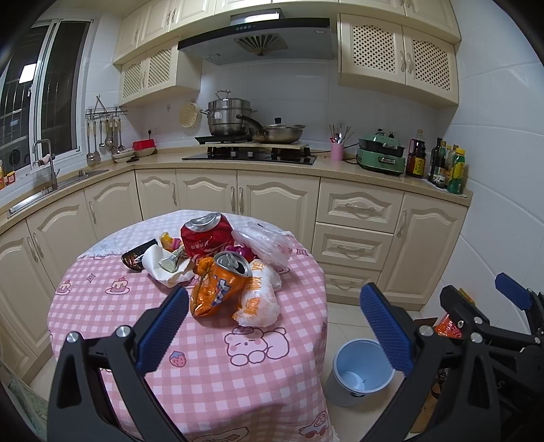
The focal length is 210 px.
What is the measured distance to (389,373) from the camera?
0.54 metres

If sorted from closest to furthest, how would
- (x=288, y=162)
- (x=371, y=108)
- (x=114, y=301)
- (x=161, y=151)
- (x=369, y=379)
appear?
(x=114, y=301) < (x=369, y=379) < (x=288, y=162) < (x=371, y=108) < (x=161, y=151)

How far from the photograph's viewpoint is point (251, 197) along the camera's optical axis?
41.22 inches

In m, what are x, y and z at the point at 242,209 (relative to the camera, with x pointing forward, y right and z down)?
(1.091, -0.164, -0.095)

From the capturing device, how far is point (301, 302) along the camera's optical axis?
0.31m

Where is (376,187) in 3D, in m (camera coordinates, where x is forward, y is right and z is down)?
(0.858, 0.466, -0.179)

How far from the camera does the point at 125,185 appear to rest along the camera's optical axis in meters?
1.14

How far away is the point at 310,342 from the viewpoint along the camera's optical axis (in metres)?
0.24

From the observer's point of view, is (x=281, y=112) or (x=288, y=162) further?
(x=281, y=112)

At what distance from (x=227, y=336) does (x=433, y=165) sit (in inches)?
49.53

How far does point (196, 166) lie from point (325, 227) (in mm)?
755

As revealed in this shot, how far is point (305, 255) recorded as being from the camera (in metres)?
0.43

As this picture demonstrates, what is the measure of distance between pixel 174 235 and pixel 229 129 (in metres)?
0.94

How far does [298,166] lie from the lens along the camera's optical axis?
3.025 ft

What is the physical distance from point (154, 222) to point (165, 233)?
197 millimetres

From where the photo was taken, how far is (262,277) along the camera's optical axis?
11.36 inches

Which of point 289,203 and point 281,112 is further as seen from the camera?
point 281,112
